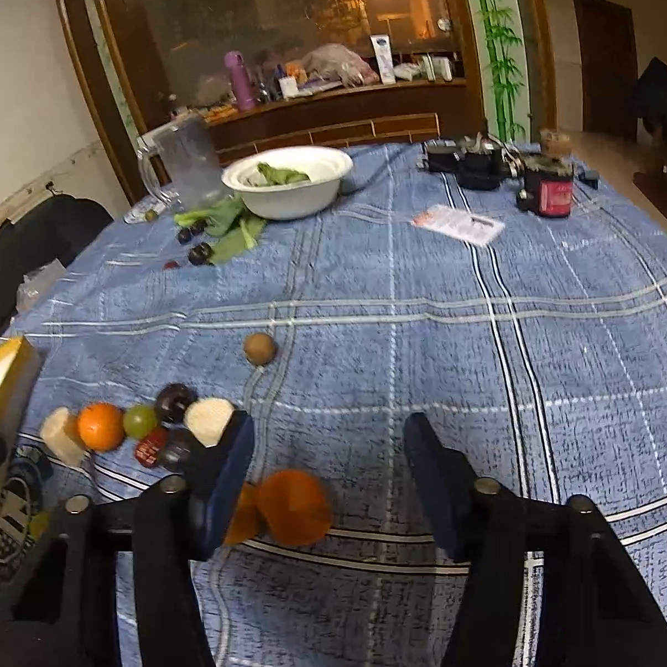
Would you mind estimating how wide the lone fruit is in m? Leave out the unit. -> 0.022
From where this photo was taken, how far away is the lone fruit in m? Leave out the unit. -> 0.214
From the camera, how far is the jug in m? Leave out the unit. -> 0.405
